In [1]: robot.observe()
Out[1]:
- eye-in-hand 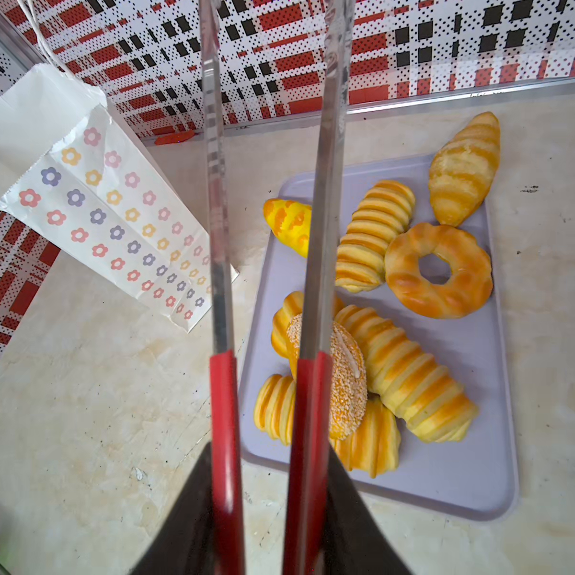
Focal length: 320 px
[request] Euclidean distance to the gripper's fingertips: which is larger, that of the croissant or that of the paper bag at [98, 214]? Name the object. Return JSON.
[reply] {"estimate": "croissant"}
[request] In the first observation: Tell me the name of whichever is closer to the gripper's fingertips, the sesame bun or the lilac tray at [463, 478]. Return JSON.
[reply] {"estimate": "sesame bun"}
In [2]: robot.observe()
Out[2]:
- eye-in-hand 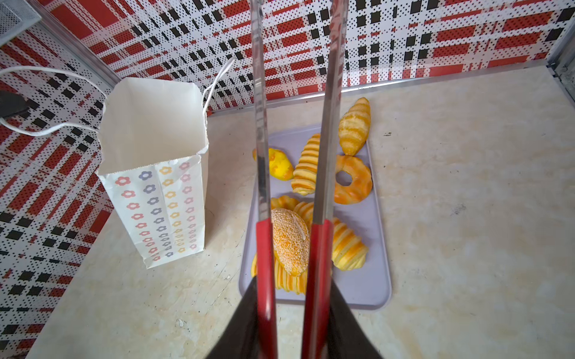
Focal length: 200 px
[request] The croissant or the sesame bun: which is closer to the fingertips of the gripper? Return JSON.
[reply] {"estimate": "sesame bun"}
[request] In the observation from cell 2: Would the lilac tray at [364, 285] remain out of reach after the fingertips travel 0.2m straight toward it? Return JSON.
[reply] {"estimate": true}
